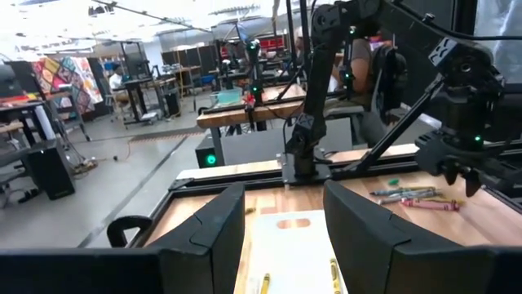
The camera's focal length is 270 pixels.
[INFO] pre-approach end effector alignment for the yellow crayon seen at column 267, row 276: Left by 4 mm and down by 283 mm.
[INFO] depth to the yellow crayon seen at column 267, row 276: 426 mm.
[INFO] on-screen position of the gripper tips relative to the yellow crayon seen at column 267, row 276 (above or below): Above.
